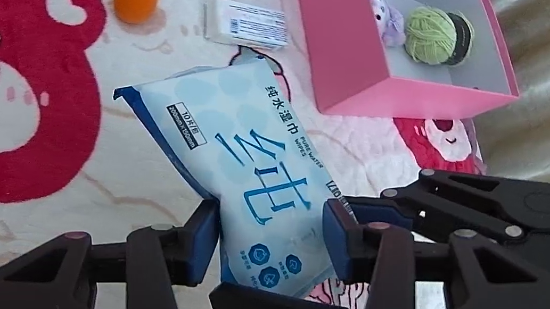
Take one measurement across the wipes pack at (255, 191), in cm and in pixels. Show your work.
Physical span ≈ 10.1 cm
Edges: (186, 72), (312, 287)
Apparent span = √((312 − 186)² + (287 − 72)²) = 249 px
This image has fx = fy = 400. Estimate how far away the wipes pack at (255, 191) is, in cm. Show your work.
Distance = focal length × physical span ÷ apparent span = 400 × 10.1 ÷ 249 = 16.2 cm
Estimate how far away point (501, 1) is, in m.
0.797
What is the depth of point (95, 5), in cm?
32.7
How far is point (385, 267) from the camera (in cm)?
8.0
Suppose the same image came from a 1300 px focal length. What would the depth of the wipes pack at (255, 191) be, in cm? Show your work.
Distance = focal length × physical span ÷ apparent span = 1300 × 10.1 ÷ 249 = 52.7 cm
